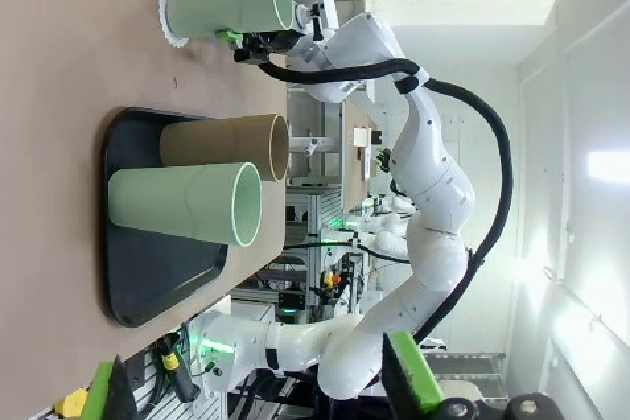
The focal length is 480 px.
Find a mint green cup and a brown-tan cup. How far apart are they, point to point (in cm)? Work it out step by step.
Mint green cup: pixel (210, 204), depth ≈ 43.5 cm
Brown-tan cup: pixel (243, 139), depth ≈ 56.4 cm
Gap in the image plane ≈ 7.2 cm
Depth gap = 56.4 − 43.5 = 12.9 cm
Total distance = √(gap in the image plane² + depth gap²) = √(7.2² + 12.9²) = 14.8 cm
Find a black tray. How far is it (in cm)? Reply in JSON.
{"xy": [152, 270], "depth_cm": 60.6}
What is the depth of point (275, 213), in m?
1.143
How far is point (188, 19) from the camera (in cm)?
60.5
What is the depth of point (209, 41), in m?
0.712
